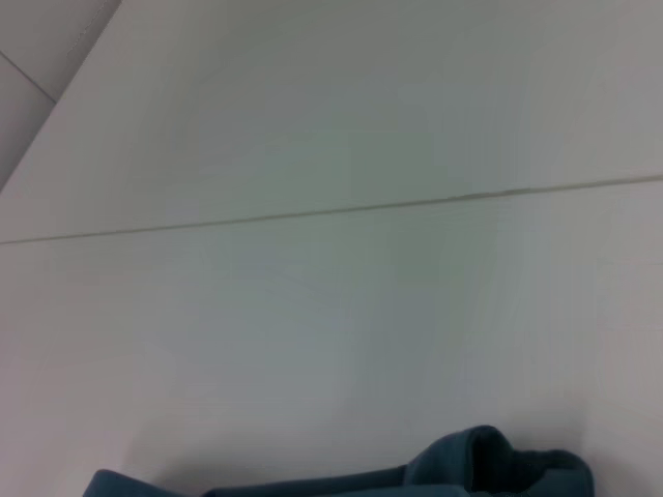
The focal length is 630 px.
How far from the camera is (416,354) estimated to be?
0.320 m

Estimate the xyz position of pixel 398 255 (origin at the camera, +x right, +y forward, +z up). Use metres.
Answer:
(0.035, 0.365, -0.003)

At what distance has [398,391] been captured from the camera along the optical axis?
1.028 ft

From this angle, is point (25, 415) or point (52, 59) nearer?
point (25, 415)

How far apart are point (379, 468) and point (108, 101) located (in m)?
0.573

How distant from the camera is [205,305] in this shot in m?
0.429

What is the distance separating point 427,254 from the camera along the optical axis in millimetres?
354

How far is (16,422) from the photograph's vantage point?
0.465 metres

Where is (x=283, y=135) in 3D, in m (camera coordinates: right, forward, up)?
(-0.044, 0.498, 0.092)

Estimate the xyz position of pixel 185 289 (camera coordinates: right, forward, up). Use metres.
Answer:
(-0.110, 0.451, -0.028)

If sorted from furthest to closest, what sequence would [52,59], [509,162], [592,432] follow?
[52,59] → [509,162] → [592,432]

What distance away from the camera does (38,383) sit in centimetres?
47.8

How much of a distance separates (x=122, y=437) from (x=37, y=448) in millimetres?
83

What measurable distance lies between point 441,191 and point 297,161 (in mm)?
135

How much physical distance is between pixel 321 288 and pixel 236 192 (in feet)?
0.469

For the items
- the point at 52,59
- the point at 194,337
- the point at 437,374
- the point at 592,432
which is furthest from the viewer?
the point at 52,59

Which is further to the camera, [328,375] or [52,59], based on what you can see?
[52,59]

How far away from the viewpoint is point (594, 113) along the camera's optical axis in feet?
1.145

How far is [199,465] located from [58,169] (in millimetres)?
451

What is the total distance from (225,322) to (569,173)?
0.745 feet

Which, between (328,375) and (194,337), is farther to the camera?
(194,337)

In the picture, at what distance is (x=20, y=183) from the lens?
715 millimetres

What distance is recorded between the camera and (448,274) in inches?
13.33
